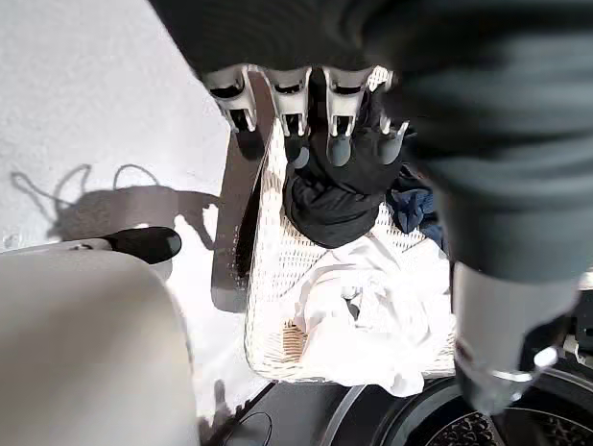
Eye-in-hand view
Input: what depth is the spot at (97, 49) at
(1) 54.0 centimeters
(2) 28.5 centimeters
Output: (1) 54.0 centimeters
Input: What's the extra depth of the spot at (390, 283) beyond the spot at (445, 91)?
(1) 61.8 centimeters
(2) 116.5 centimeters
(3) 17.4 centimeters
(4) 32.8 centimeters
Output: (4) 32.8 centimeters
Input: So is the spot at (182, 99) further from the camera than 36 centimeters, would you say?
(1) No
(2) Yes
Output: (2) Yes
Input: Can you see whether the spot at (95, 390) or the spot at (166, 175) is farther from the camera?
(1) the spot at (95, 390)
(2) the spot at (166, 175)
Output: (2) the spot at (166, 175)
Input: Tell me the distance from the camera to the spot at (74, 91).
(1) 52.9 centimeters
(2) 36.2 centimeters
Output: (1) 52.9 centimeters
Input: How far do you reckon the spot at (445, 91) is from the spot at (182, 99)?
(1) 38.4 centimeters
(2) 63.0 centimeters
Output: (2) 63.0 centimeters
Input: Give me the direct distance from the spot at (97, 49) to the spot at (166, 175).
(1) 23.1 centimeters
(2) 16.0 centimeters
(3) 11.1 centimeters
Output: (1) 23.1 centimeters
